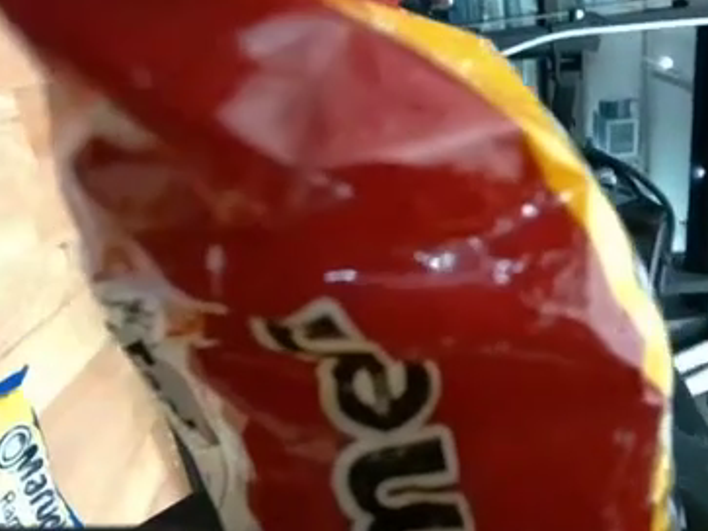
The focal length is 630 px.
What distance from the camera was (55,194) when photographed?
18.35 inches

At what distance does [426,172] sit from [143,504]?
54.5cm

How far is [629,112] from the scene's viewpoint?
302.5cm

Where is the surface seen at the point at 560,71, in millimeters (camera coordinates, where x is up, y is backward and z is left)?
(303, -973, -324)

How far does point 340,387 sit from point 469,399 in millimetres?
10

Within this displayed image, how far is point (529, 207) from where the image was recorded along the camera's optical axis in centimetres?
5.0

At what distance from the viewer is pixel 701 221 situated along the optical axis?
9.565 feet

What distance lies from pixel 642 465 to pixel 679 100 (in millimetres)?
3312

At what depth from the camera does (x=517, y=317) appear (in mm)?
48

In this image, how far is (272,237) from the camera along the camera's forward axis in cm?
5.0

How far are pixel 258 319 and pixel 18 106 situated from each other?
45.7cm

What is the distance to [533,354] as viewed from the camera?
0.049 meters

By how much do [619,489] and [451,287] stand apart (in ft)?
0.073

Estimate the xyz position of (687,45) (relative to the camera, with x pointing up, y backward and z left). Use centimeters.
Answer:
(100.0, -278.3, -152.0)

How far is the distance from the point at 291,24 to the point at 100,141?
18 millimetres

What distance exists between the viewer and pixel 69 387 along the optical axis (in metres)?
0.449

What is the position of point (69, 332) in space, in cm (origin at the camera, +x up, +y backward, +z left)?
(-4.8, -45.8, 19.9)

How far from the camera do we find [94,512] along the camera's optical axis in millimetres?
458
